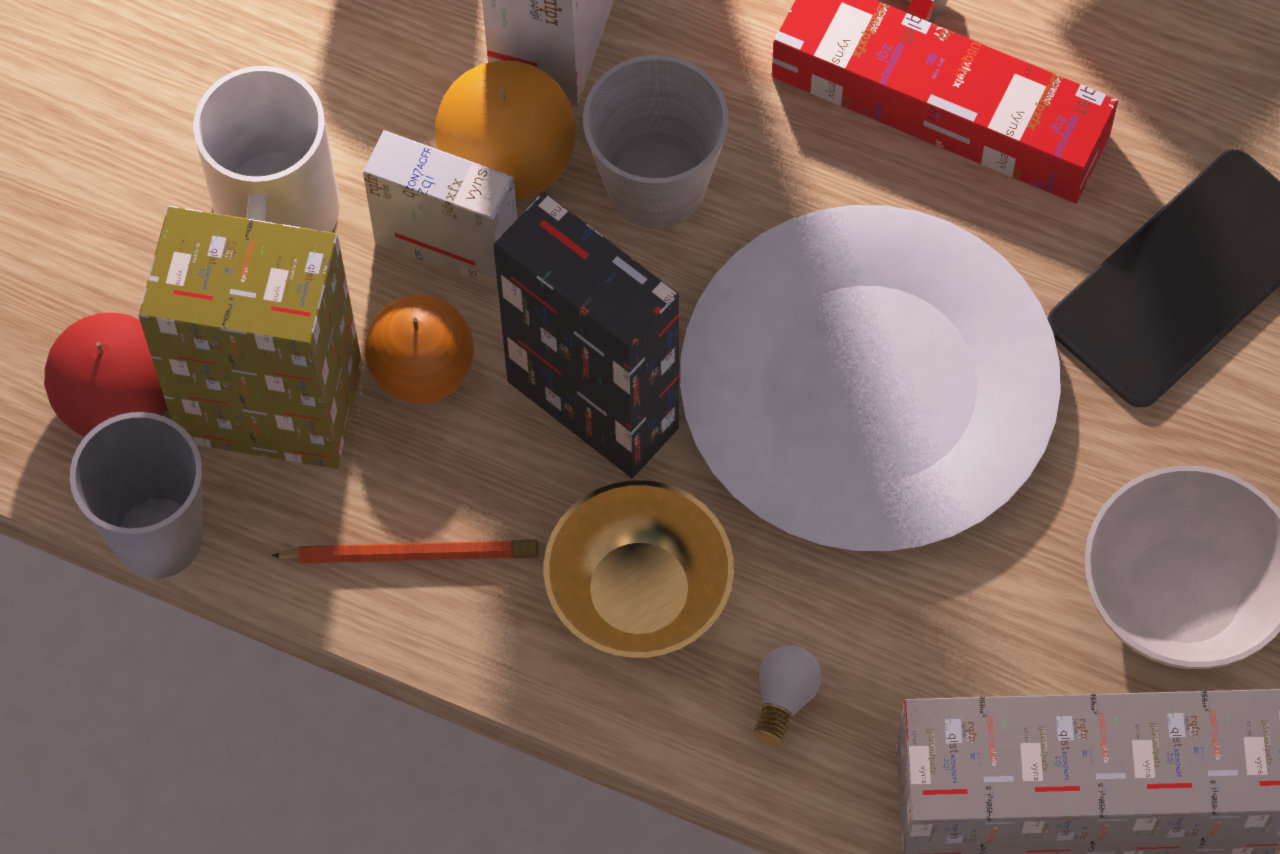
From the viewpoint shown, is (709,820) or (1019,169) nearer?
(709,820)

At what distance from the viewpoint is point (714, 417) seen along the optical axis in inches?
77.84

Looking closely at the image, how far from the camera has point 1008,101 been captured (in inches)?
79.51

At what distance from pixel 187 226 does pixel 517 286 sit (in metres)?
0.172

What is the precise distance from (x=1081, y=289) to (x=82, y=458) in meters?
0.558

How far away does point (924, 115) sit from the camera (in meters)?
2.032

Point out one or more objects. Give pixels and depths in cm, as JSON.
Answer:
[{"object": "phone", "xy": [1177, 281], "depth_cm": 201.3}, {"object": "bulb", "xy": [785, 690], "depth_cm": 189.7}]

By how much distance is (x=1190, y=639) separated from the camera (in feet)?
6.339

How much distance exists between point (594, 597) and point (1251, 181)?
17.49 inches

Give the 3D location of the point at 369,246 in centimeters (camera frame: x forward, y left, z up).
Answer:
(203.5, 15.2, 10.2)

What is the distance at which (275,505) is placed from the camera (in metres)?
1.973

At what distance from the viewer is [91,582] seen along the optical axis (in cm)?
272.8

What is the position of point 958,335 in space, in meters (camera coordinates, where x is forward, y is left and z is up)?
(2.005, -0.177, 0.051)

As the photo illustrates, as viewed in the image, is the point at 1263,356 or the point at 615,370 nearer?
the point at 615,370

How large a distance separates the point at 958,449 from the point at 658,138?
0.252 m

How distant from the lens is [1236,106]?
6.778 feet

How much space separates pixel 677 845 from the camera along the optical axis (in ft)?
8.667
